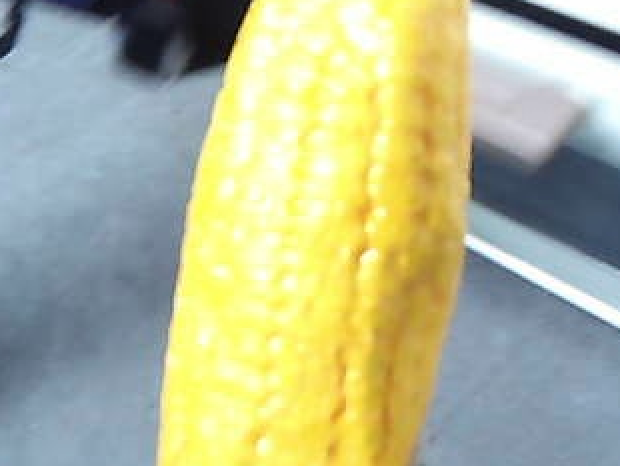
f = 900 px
depth of the point at column 459, row 265
Answer in a sentence.

The camera is 10.8 cm from the point at column 459, row 265.

Find the distance between the point at column 347, row 83 and the point at column 459, row 265. Answer in a sentence.

That's roughly 2.5 cm.

The point at column 229, row 49 to the point at column 97, row 117, how far? Tell me briefly.

About 26.3 cm apart.

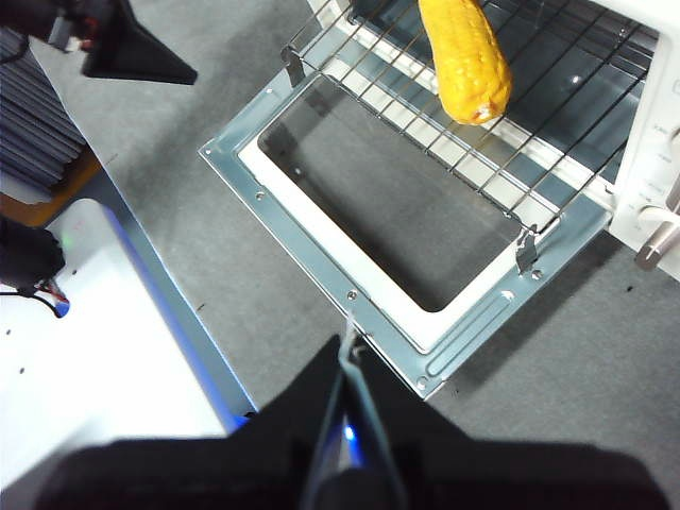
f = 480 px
depth of the point at column 592, row 362
Answer in a sentence.

The camera is 30.6 cm from the point at column 592, row 362.

Find the distance between the point at column 179, row 50 and the point at column 403, row 128. Answer in a sentence.

That's roughly 31.2 cm.

The point at column 592, row 362 to the point at column 143, row 19, how far? Tell me briefly.

About 59.1 cm apart.

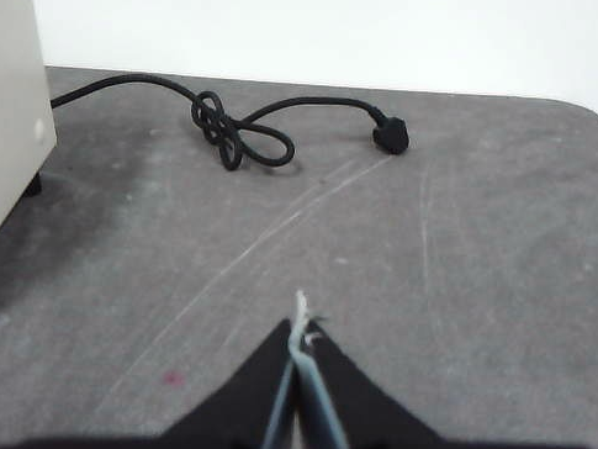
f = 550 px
depth of the point at column 69, row 125
Answer in a sentence.

The camera is 55.2 cm from the point at column 69, row 125.

Find the distance between the point at column 427, row 51 and the point at column 69, row 125. Answer in a sentence.

That's roughly 43.6 cm.

The point at column 269, row 175 to the point at column 22, row 27, how far? Tell me briefly.

About 22.0 cm apart.

